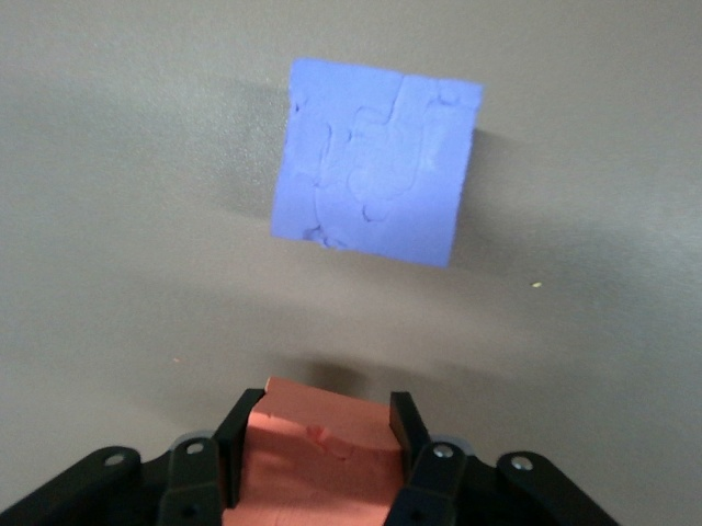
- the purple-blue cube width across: 0.060 m
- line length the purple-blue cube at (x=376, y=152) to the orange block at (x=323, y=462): 0.107 m
